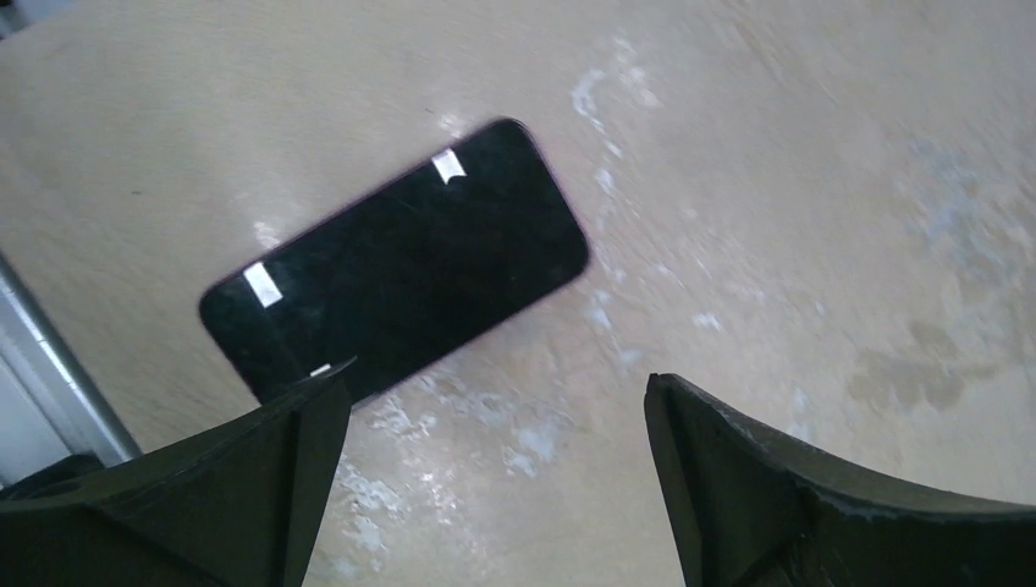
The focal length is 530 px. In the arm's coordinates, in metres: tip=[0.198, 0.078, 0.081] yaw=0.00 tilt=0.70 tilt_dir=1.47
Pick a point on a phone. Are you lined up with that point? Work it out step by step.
Phone: pixel (440, 256)
Spot straight below the gripper: (491, 335)
Gap right in the image: about -0.020 m
Gap up in the image: about 0.033 m
Image right, in the arm's axes = (cos(yaw), sin(yaw)) = (cos(0.00), sin(0.00)) = (1.000, 0.000)
Image up, in the arm's axes = (-sin(yaw), cos(yaw)) = (0.000, 1.000)
Move = gap right * image right + gap up * image up = -0.020 * (1.000, 0.000) + 0.033 * (0.000, 1.000) = (-0.020, 0.033) m
New position = tip + move = (0.198, 0.078) + (-0.020, 0.033) = (0.178, 0.111) m
Distance to move = sqrt((-0.020)^2 + 0.033^2) = 0.039 m
Lined up (within 0.02 m)? 0.039 >= 0.02, so no
